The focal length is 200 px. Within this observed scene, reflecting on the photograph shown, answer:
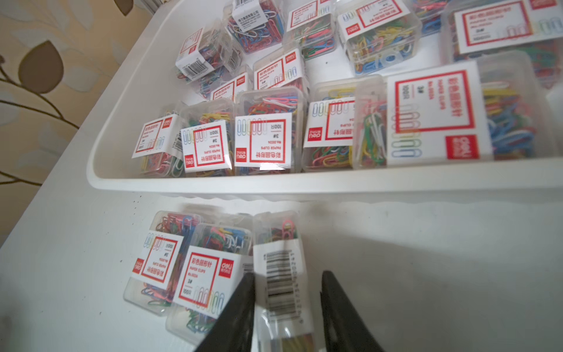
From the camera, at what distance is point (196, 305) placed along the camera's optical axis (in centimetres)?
12.7

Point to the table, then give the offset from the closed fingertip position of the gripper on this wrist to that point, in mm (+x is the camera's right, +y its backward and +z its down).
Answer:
(426, 274), offset (76, -13, 2)

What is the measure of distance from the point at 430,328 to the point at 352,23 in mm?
203

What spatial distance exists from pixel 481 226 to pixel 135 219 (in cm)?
31.1

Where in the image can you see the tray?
(274, 185)

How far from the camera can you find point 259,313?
8.6cm

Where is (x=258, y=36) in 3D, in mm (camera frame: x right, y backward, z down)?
(-34, -242, -156)

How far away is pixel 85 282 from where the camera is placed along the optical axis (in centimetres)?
22.2

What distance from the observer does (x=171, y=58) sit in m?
0.25

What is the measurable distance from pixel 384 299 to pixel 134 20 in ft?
2.86

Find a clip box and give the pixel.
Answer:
(278, 240)

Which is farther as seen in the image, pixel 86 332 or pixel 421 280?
pixel 86 332

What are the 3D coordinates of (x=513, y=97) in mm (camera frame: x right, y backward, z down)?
(93, -80, -29)

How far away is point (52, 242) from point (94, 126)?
234 mm

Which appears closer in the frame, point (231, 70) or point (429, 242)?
point (429, 242)

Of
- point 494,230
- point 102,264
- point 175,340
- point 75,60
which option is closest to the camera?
point 494,230

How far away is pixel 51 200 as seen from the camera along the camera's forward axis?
1.142 ft

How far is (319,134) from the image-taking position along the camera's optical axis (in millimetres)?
136

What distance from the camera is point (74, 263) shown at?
0.24 meters

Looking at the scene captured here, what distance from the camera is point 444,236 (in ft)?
0.36
